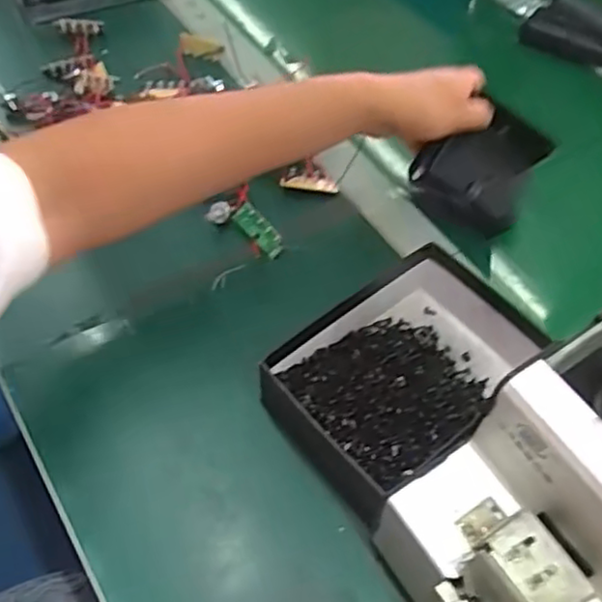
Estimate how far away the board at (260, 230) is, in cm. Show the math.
Opposite edges: (237, 208), (280, 253)
Physical size ~ 4.9 cm
Size in pixels = sqrt((280 - 237)**2 + (253 - 208)**2) = 62 px
Focal length ~ 670 px
Depth = focal length * physical size / size in pixels = 670 * 4.9 / 62 = 53.0 cm
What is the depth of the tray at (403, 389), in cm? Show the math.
Opposite edges: (307, 461), (489, 287)
Physical size ~ 16.7 cm
Size in pixels = sqrt((489 - 307)**2 + (461 - 287)**2) = 252 px
Depth = focal length * physical size / size in pixels = 670 * 16.7 / 252 = 44.4 cm
